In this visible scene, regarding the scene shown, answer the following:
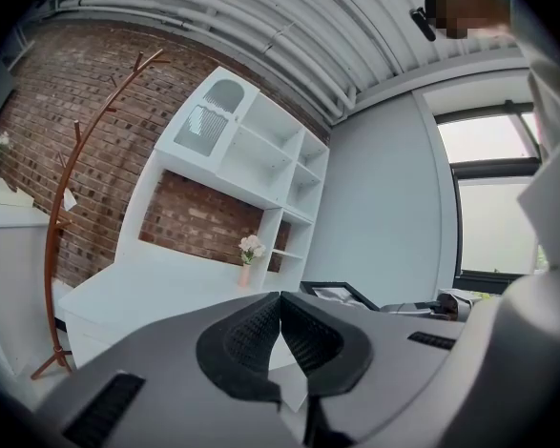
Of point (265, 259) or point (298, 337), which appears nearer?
point (298, 337)

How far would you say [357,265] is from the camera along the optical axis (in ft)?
3.257

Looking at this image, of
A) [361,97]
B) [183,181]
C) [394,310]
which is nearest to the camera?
[394,310]

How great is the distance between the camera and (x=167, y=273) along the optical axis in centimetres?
57.7

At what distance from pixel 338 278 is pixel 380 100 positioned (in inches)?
73.36

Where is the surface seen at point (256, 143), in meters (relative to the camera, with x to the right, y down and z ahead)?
(-0.146, -0.495, 0.806)

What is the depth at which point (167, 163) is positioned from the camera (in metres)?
0.596

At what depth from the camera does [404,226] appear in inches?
31.34

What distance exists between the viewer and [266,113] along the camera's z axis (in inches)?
34.40

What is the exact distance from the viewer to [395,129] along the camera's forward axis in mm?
961

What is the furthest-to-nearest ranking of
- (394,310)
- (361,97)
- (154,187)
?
(361,97) > (154,187) > (394,310)

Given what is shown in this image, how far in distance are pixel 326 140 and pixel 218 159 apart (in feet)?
5.017

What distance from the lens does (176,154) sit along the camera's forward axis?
50.8 centimetres

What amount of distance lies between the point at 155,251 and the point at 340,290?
2.957 ft

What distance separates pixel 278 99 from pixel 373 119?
1.031m

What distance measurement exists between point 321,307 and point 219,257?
3.240 ft

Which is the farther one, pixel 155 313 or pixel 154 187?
pixel 154 187

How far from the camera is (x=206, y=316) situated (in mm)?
66

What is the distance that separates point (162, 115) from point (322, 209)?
5.119 ft

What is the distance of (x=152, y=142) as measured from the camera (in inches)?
25.97

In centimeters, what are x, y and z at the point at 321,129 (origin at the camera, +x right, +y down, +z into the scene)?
(52.9, -118.8, 157.1)

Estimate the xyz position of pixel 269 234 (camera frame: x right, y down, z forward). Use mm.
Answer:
(-64, 67, 874)
